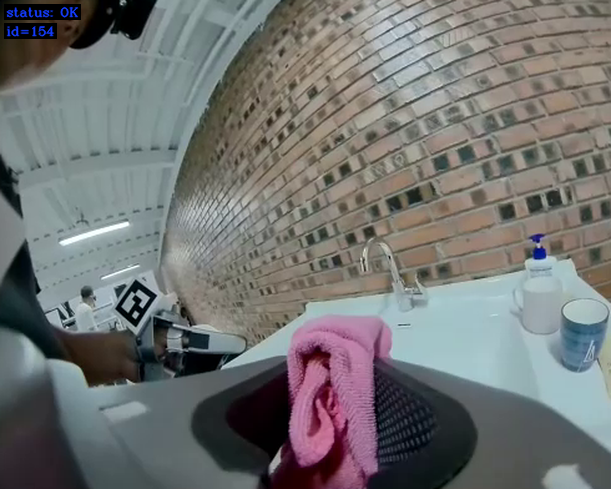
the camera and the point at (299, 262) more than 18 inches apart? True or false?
True.
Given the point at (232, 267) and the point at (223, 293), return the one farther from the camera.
The point at (223, 293).
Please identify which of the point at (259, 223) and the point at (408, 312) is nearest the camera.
The point at (408, 312).
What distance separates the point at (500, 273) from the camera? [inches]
About 14.1 inches.
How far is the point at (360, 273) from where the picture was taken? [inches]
About 27.2 inches.
